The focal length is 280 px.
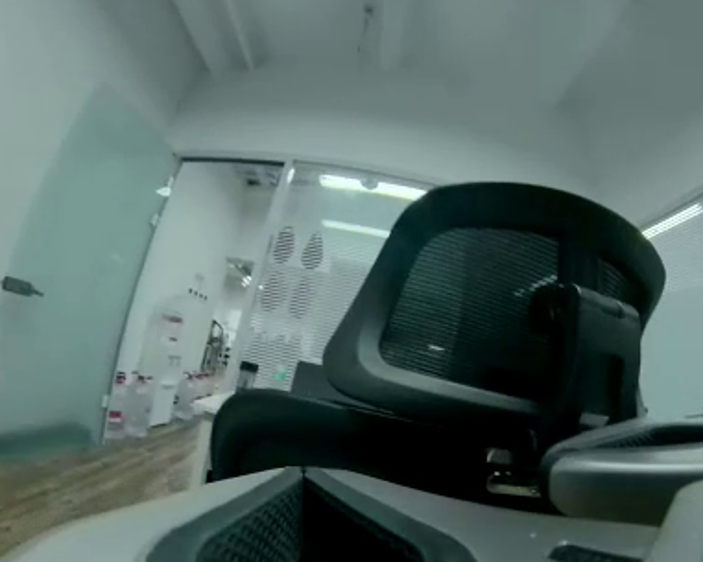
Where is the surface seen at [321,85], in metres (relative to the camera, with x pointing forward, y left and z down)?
(2.201, 0.192, -1.680)

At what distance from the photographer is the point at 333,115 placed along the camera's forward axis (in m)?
2.105

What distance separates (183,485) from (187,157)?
249.7 centimetres

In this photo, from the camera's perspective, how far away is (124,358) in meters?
1.804

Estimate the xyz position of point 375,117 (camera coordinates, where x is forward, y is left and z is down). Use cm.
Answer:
(211.9, -21.7, -129.1)

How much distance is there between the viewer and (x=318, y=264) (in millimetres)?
1813

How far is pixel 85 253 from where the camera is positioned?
4.174ft

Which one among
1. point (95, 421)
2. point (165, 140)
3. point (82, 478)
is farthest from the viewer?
point (165, 140)

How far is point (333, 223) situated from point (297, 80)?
4.770ft

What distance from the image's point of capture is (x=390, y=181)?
1.983 metres

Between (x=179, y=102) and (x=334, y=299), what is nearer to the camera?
(x=334, y=299)

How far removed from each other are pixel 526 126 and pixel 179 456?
4045mm

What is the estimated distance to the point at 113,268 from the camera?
147.9 centimetres

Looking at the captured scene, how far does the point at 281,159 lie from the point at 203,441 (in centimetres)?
188.2

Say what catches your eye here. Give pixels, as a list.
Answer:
- chair [504, 327]

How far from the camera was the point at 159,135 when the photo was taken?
5.705ft

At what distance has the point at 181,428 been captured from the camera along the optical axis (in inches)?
88.88

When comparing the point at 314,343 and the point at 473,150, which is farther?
the point at 473,150
